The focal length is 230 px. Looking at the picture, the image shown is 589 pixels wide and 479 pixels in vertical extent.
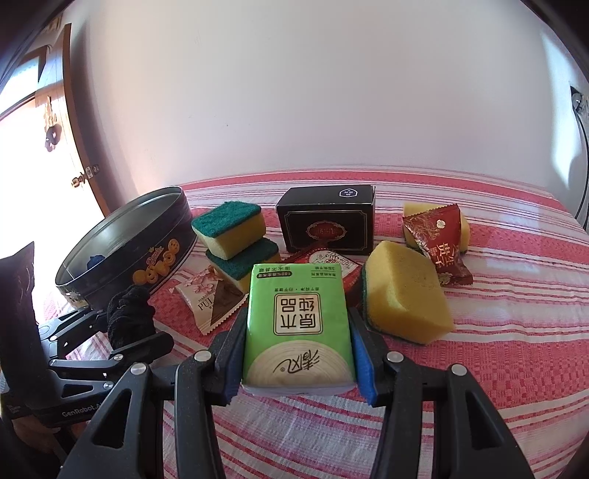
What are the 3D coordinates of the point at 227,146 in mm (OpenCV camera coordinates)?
(-166, -263, 473)

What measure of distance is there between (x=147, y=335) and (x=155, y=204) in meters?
0.297

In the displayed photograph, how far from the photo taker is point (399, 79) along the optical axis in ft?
0.834

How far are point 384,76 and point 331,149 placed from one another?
178 millimetres

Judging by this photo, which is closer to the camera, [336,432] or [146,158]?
[336,432]

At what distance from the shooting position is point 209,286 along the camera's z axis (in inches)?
7.51

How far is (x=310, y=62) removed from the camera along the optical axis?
0.943 feet

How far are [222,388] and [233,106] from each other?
1.671 ft

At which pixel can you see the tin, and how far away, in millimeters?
(122, 254), 176 millimeters

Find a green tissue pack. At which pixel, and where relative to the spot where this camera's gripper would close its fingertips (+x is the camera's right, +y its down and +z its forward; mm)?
(296, 324), offset (-1, -8, -37)

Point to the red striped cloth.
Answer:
[497,350]

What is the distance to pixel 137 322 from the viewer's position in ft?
0.449

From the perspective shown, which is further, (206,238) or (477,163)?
(477,163)

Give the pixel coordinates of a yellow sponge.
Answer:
(401, 291)

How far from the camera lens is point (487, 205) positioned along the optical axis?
0.744ft

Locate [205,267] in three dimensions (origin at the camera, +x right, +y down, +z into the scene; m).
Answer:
(-0.097, 0.011, 0.225)

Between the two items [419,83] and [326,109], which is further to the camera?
[326,109]

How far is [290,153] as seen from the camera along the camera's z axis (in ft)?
1.419

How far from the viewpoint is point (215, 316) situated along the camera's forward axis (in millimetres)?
172

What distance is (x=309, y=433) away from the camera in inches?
3.78

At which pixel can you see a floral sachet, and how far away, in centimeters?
(210, 299), 18.1 centimeters

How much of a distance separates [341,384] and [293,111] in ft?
1.439

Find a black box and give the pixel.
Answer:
(328,225)
